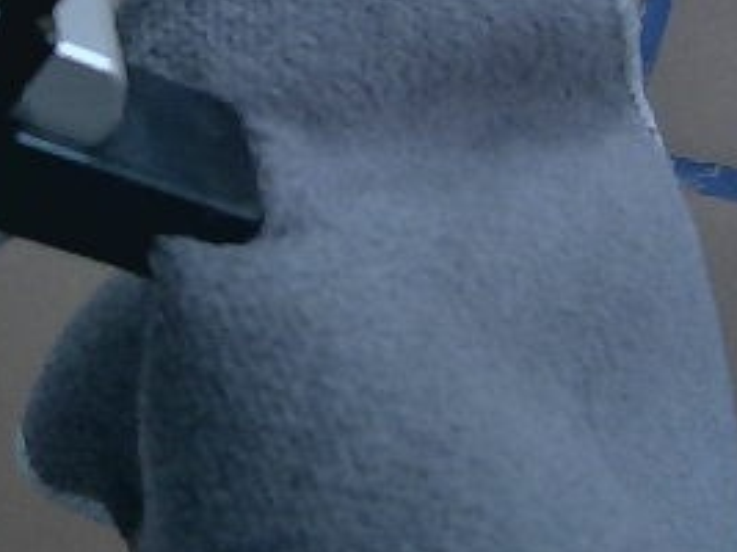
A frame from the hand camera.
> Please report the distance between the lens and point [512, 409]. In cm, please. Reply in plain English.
The range from the camera to point [512, 409] is 17.2 centimetres.
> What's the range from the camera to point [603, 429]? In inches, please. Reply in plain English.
From the lens, point [603, 429] is about 7.3 inches away.
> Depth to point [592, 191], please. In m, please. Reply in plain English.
Point [592, 191] has a depth from the camera of 0.197 metres.
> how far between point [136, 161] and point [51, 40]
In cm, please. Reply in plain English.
distance from point [136, 161] to point [51, 40] is roughly 2.0 centimetres
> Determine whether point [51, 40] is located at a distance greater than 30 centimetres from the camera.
no
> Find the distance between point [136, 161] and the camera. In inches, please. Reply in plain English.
From the lens, point [136, 161] is about 6.4 inches away.
